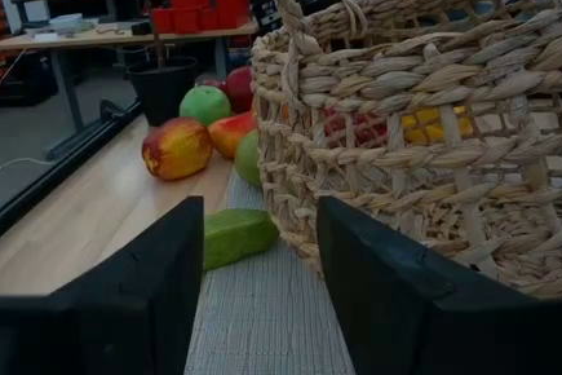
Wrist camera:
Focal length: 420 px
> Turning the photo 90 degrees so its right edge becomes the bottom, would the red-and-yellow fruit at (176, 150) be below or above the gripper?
above
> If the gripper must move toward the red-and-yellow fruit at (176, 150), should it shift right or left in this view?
left
